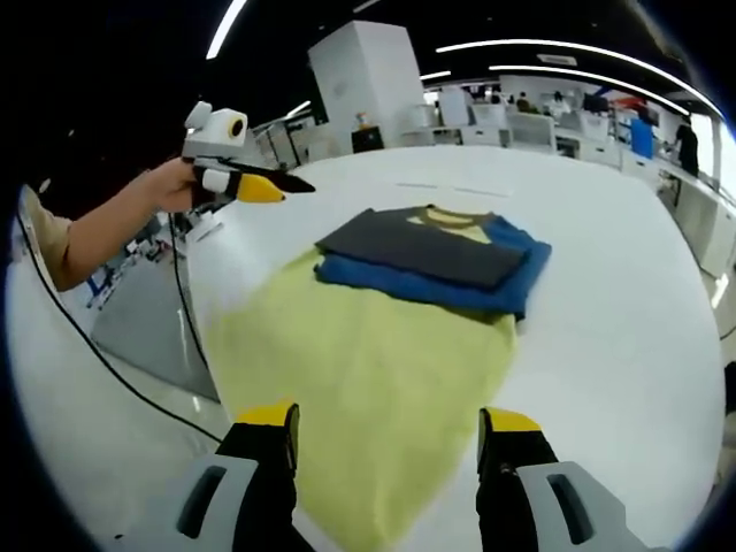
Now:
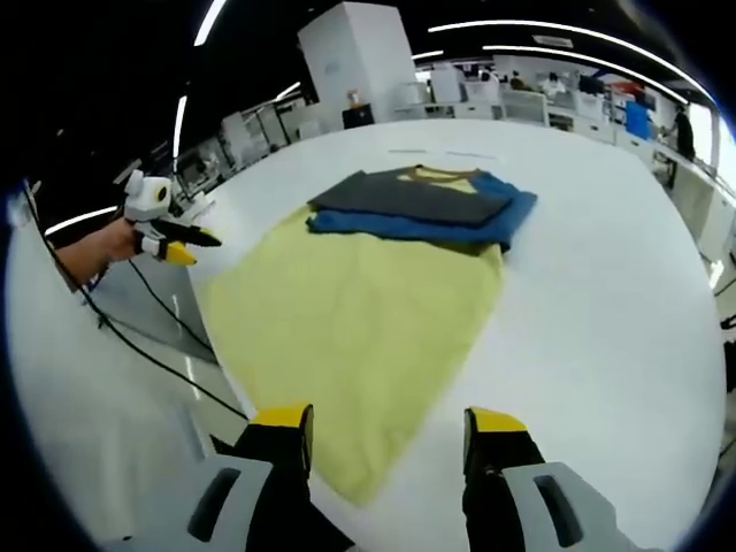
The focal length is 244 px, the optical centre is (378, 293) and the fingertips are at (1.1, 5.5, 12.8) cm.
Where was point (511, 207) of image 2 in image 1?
[526, 264]
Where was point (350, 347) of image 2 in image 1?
[359, 420]
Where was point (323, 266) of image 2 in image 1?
[332, 325]
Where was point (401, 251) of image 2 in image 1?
[413, 315]
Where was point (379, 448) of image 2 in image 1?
[389, 515]
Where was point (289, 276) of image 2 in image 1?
[296, 333]
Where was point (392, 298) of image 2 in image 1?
[403, 371]
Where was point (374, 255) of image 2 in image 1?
[384, 318]
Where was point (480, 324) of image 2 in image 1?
[490, 397]
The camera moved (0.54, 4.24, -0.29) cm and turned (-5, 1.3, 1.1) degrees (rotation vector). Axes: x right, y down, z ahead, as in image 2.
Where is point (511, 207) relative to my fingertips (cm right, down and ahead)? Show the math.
In image 1: (526, 264)
Lens distortion: too large to triangulate
Estimated depth: about 24.0 cm
Right of the camera: about 15.3 cm
Down from the camera: about -9.9 cm
Offset = (right, down, depth) - fingertips = (15.3, -9.9, 24.0) - (1.1, 5.5, 12.8) = (14.2, -15.4, 11.2) cm
Would closing now pinch that exact spot? no
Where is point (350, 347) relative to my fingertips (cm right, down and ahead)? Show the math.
In image 1: (359, 420)
Lens distortion: too large to triangulate
Estimated depth: about 17.7 cm
Right of the camera: about -2.1 cm
Down from the camera: about 4.1 cm
Offset = (right, down, depth) - fingertips = (-2.1, 4.1, 17.7) - (1.1, 5.5, 12.8) = (-3.2, -1.4, 4.9) cm
Would closing now pinch that exact spot? no
